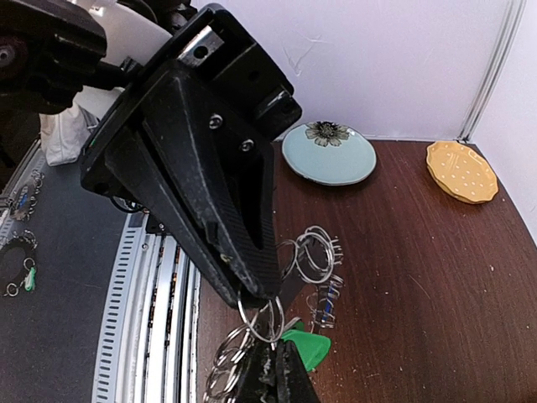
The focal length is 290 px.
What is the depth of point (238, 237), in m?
0.08
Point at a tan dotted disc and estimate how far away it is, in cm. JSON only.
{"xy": [463, 174], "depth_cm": 55.7}
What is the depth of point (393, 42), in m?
0.52
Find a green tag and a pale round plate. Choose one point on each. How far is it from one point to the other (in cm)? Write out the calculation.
Green tag: at (30, 279), depth ≈ 38.6 cm
Pale round plate: at (327, 153), depth ≈ 59.1 cm
Gap in the image plane ≈ 62.2 cm
Depth gap = 59.1 − 38.6 = 20.5 cm
Distance = √(gap in the image plane² + depth gap²) = √(62.2² + 20.5²) = 65.5 cm
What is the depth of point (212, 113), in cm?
9.8
